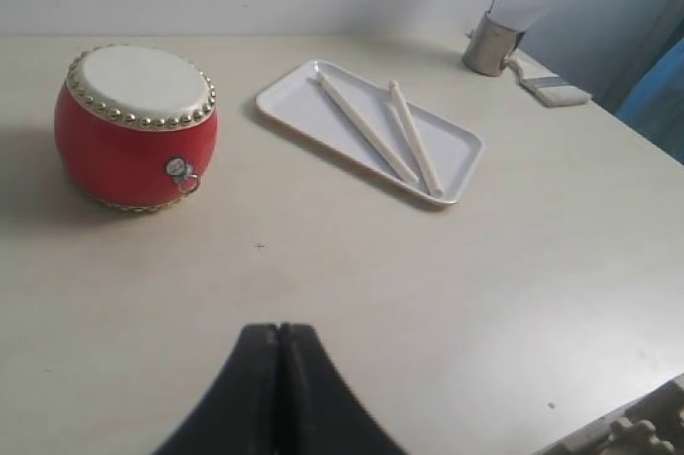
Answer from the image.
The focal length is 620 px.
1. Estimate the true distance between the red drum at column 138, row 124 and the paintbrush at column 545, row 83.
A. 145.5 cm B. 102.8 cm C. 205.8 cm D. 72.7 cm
D
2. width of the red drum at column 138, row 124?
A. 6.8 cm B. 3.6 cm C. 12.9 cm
C
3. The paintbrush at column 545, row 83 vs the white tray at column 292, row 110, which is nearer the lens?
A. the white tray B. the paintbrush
A
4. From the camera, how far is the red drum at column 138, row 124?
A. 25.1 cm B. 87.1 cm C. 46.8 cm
C
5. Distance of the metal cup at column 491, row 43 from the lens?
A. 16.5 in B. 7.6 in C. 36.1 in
C
